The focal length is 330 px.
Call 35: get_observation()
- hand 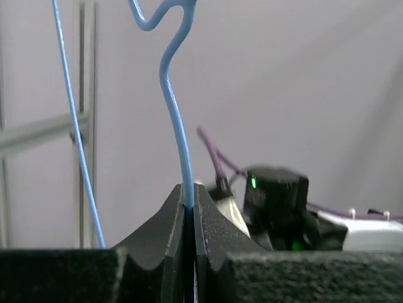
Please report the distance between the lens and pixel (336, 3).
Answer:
Approx. 634 mm.
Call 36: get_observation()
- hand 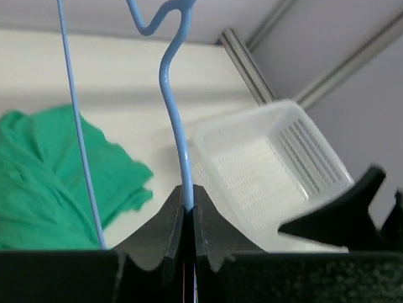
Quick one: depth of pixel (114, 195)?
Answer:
Approx. 525 mm.
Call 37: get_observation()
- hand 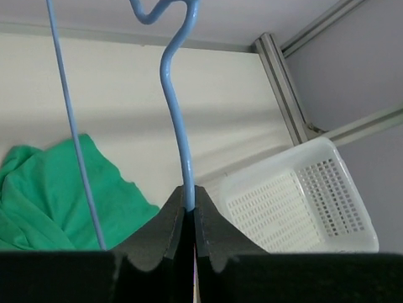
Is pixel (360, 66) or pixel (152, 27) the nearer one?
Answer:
Pixel (152, 27).
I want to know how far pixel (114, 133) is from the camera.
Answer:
Approx. 558 mm.
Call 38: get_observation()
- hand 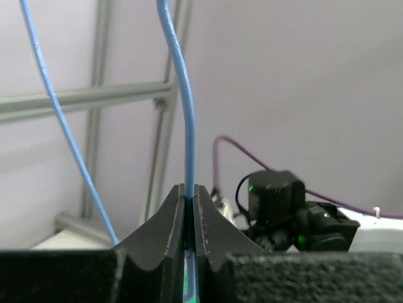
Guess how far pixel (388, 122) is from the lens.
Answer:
Approx. 694 mm.
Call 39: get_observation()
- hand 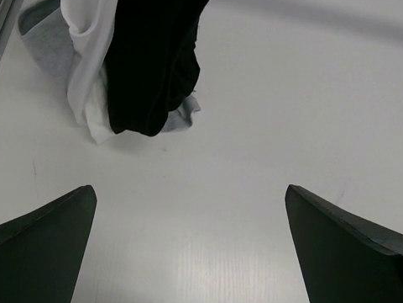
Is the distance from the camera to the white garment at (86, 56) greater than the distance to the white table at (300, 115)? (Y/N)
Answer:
N.
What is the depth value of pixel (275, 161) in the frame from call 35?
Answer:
Approx. 722 mm.
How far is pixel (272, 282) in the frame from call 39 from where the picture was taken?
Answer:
Approx. 380 mm.
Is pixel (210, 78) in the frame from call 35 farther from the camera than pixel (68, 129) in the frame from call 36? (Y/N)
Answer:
Y.
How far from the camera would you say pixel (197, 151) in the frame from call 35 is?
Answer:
Approx. 736 mm.
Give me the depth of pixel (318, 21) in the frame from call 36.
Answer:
Approx. 860 mm.
